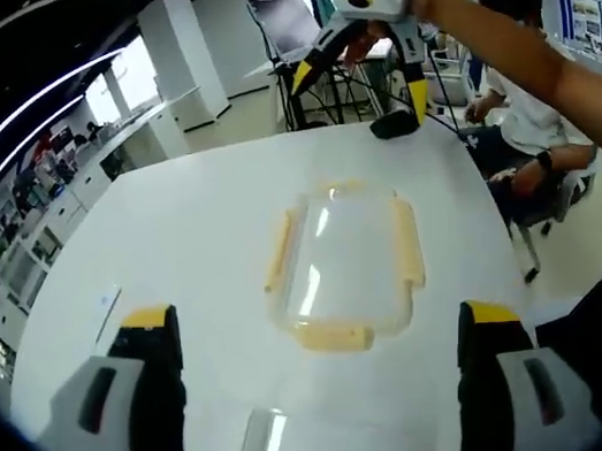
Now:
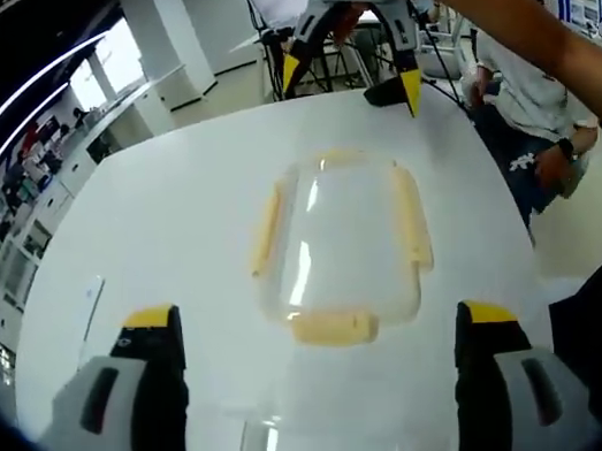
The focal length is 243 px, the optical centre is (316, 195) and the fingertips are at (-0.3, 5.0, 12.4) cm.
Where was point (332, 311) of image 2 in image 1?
[335, 322]
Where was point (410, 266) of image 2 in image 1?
[403, 284]
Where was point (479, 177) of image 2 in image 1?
[473, 206]
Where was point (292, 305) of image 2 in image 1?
[302, 316]
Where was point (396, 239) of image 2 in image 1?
[394, 261]
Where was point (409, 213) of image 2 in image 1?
[406, 238]
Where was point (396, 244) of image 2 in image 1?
[394, 265]
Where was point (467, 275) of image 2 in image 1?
[456, 293]
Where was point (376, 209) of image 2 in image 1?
[378, 235]
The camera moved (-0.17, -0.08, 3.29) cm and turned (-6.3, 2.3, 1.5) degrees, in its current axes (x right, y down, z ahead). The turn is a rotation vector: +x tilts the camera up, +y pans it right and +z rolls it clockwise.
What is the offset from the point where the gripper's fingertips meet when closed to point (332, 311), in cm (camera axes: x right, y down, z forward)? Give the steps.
Match in image 1: (335, 322)
Lens distortion: too large to triangulate
Estimated depth ≈ 18.3 cm
Right of the camera ≈ 1.3 cm
Down from the camera ≈ 9.5 cm
Offset = (right, down, depth) - fingertips = (1.3, 9.5, 18.3) - (-0.3, 5.0, 12.4) = (1.6, 4.5, 5.9) cm
Would closing now pinch that exact spot? no
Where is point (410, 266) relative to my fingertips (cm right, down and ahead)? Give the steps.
Match in image 1: (403, 284)
Lens distortion: too large to triangulate
Estimated depth ≈ 18.8 cm
Right of the camera ≈ 7.9 cm
Down from the camera ≈ 5.9 cm
Offset = (right, down, depth) - fingertips = (7.9, 5.9, 18.8) - (-0.3, 5.0, 12.4) = (8.2, 0.9, 6.4) cm
Would closing now pinch that exact spot? no
